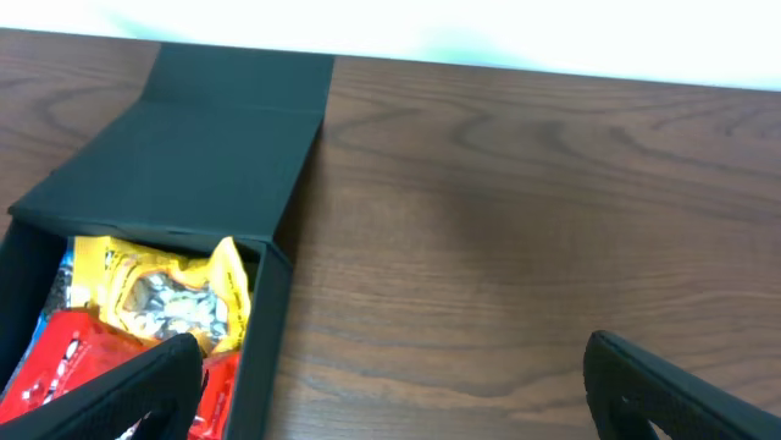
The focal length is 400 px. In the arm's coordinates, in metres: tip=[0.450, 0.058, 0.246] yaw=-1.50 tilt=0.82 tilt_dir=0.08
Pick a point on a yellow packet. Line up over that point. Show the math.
Yellow packet: pixel (159, 293)
Spot straight below the gripper: (388, 378)
Gap right in the picture ≈ -0.172 m
Gap up in the picture ≈ 0.055 m
Picture right, in the arm's axes = (cos(yaw), sin(yaw)) = (cos(-1.50), sin(-1.50)) = (0.071, -0.997)
Picture up, in the arm's axes = (-sin(yaw), cos(yaw)) = (0.997, 0.071)
Move = gap right × picture right + gap up × picture up = -0.172 × (0.071, -0.997) + 0.055 × (0.997, 0.071) = (0.043, 0.175) m
Target = tip + move = (0.450, 0.058) + (0.043, 0.175) = (0.493, 0.233) m
Length of the move = √(0.043² + 0.175²) = 0.180 m
Lined up before the move (within 0.02 m)? 0.180 ≥ 0.02, so no
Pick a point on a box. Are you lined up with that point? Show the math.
Box: pixel (179, 181)
Spot straight below the gripper: (388, 378)
Gap right in the picture ≈ -0.173 m
Gap up in the picture ≈ 0.148 m
Picture right, in the arm's axes = (cos(yaw), sin(yaw)) = (cos(-1.50), sin(-1.50)) = (0.071, -0.997)
Picture up, in the arm's axes = (-sin(yaw), cos(yaw)) = (0.997, 0.071)
Move = gap right × picture right + gap up × picture up = -0.173 × (0.071, -0.997) + 0.148 × (0.997, 0.071) = (0.135, 0.183) m
Target = tip + move = (0.450, 0.058) + (0.135, 0.183) = (0.585, 0.241) m
Length of the move = √(0.135² + 0.183²) = 0.227 m
Lined up (within 0.02 m)? 0.227 ≥ 0.02, so no
